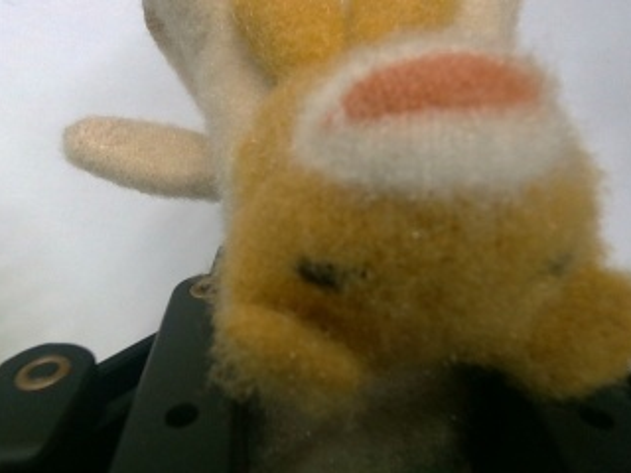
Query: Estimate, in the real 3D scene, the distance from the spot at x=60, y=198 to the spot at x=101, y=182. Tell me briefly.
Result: Just about 0.022 m.
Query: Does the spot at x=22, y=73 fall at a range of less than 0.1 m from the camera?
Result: nope
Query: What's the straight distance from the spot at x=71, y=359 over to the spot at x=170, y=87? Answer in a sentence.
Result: I get 0.195 m.
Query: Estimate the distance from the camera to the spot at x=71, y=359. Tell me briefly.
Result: 0.068 m from the camera.
